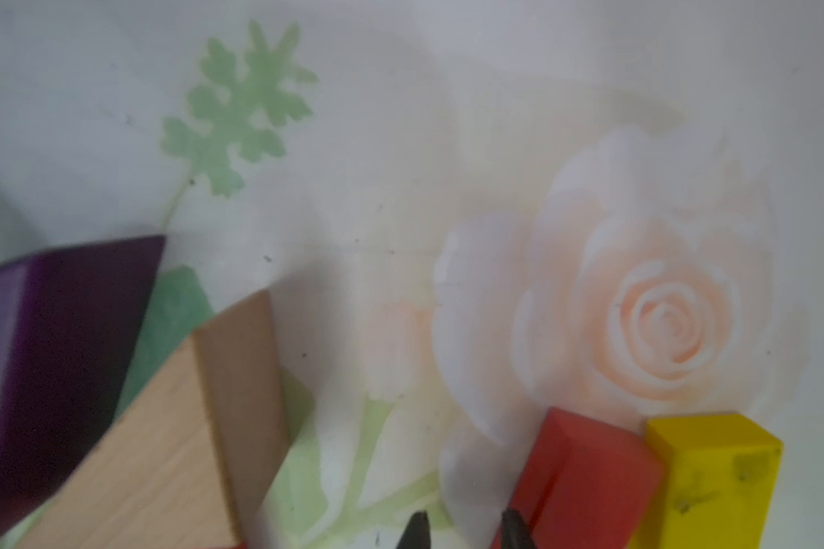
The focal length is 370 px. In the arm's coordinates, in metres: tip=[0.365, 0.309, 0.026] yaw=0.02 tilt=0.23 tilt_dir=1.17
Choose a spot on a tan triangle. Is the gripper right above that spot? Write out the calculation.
Tan triangle: pixel (142, 500)
Going straight down, the gripper lands at: (462, 491)
Offset right in the picture: about -0.062 m
Offset up in the picture: about 0.025 m (measured parallel to the ground, though from here the point appears below the landing spot)
Picture right, in the arm's axes = (cos(yaw), sin(yaw)) = (cos(0.02), sin(0.02)) = (1.000, 0.020)
Picture up, in the arm's axes = (-sin(yaw), cos(yaw)) = (-0.020, 1.000)
Move = offset right * picture right + offset up * picture up = -0.062 * (1.000, 0.020) + 0.025 * (-0.020, 1.000) = (-0.062, 0.024) m
Target = tip + move = (0.365, 0.309) + (-0.062, 0.024) = (0.303, 0.333) m
Length of the move = sqrt((-0.062)^2 + 0.024^2) = 0.066 m
Lined up (within 0.02 m)? 0.066 >= 0.02, so no
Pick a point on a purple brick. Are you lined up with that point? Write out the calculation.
Purple brick: pixel (39, 320)
Going straight down, the gripper lands at: (462, 491)
Offset right in the picture: about -0.075 m
Offset up in the picture: about 0.056 m
Picture right, in the arm's axes = (cos(yaw), sin(yaw)) = (cos(0.02), sin(0.02)) = (1.000, 0.020)
Picture up, in the arm's axes = (-sin(yaw), cos(yaw)) = (-0.020, 1.000)
Move = offset right * picture right + offset up * picture up = -0.075 * (1.000, 0.020) + 0.056 * (-0.020, 1.000) = (-0.076, 0.054) m
Target = tip + move = (0.365, 0.309) + (-0.076, 0.054) = (0.289, 0.363) m
Length of the move = sqrt((-0.076)^2 + 0.054^2) = 0.093 m
Lined up (within 0.02 m)? 0.093 >= 0.02, so no
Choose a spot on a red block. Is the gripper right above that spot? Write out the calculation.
Red block: pixel (591, 477)
Going straight down, the gripper lands at: (462, 491)
Offset right in the picture: about 0.028 m
Offset up in the picture: about 0.015 m
Picture right, in the arm's axes = (cos(yaw), sin(yaw)) = (cos(0.02), sin(0.02)) = (1.000, 0.020)
Picture up, in the arm's axes = (-sin(yaw), cos(yaw)) = (-0.020, 1.000)
Move = offset right * picture right + offset up * picture up = 0.028 * (1.000, 0.020) + 0.015 * (-0.020, 1.000) = (0.028, 0.016) m
Target = tip + move = (0.365, 0.309) + (0.028, 0.016) = (0.393, 0.325) m
Length of the move = sqrt(0.028^2 + 0.016^2) = 0.032 m
Lined up (within 0.02 m)? 0.032 >= 0.02, so no
